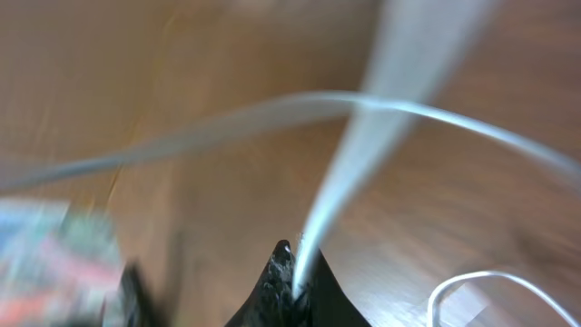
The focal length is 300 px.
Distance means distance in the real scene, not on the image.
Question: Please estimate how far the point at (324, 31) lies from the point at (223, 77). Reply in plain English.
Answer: About 24.5 cm, straight-line.

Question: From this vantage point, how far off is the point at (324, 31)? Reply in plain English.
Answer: Approximately 40.5 cm.

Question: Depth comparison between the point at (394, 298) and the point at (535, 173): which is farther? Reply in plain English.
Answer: The point at (394, 298) lies farther out.

